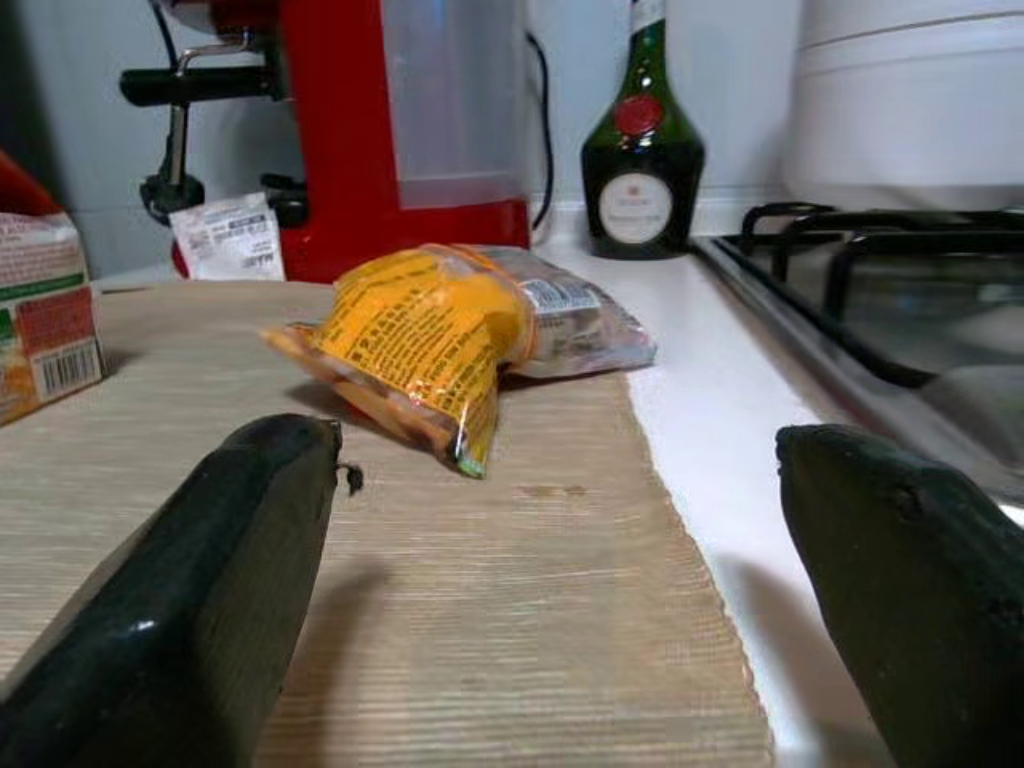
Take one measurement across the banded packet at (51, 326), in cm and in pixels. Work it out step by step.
Real size ≈ 6.8 cm
Endpoints: (51, 215), (51, 402)
Size in pixels = 402 - 215 = 187 px
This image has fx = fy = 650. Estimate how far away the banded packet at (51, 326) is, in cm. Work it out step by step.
Distance = focal length × real size / size in pixels = 650 × 6.8 / 187 = 23.6 cm
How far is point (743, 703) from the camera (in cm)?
9.7
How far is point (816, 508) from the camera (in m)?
0.092
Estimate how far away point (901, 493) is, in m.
0.073
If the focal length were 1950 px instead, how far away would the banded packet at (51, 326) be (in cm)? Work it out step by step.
Distance = focal length × real size / size in pixels = 1950 × 6.8 / 187 = 70.9 cm
